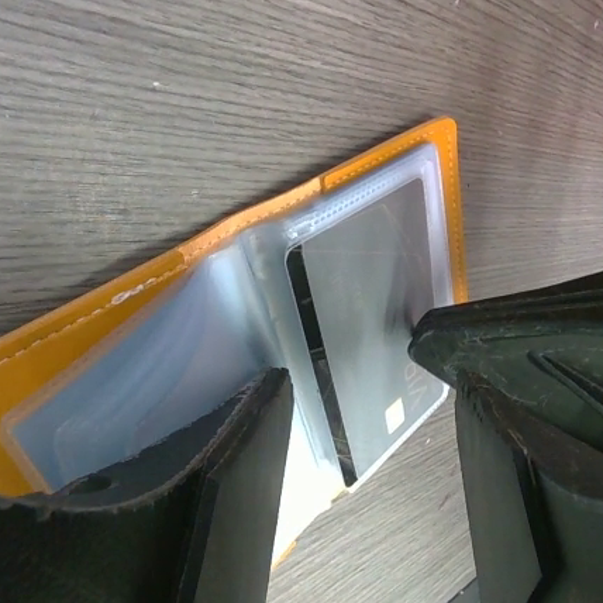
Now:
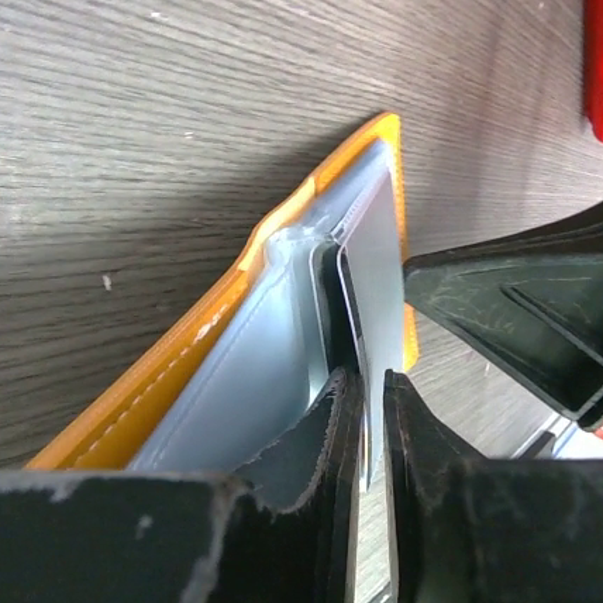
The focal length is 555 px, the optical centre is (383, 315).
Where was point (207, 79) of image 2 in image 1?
[213, 137]
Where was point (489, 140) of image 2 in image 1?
[536, 167]
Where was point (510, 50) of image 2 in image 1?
[559, 73]
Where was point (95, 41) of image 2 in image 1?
[95, 113]
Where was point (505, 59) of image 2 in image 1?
[553, 84]
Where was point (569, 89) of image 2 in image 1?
out of view
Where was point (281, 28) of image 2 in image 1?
[291, 80]
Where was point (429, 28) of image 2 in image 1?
[461, 62]
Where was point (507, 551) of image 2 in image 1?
on the gripper
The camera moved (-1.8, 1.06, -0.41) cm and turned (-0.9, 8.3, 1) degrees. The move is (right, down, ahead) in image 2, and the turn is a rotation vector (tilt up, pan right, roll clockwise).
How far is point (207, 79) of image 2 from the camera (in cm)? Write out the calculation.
Same point in image 1: (213, 137)
Lens distortion: small
Without the rotation = (213, 137) rotated by (0.9, -8.3, -1) degrees = (116, 121)
Disparity in x = 116 - 207 = -91 px
Pixels from centre = 116 - 383 = -267 px
Depth = (focal length * move right - pixels from centre * move ahead) / disparity = (555 * (-1.8) - (-267) * (-0.41)) / (-91) = (-999 - 109.47) / (-91) = -1108.47 / (-91) = 12.2 cm
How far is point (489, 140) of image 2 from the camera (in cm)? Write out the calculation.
Same point in image 1: (536, 167)
Lens distortion: small
Without the rotation = (536, 167) rotated by (0.9, -8.3, -1) degrees = (450, 160)
Disparity in x = 450 - 489 = -39 px
Pixels from centre = 450 - 383 = 67 px
Depth = (focal length * move right - pixels from centre * move ahead) / disparity = (555 * (-1.8) - 67 * (-0.41)) / (-39) = (-999 - (-27.47)) / (-39) = -971.53 / (-39) = 24.9 cm
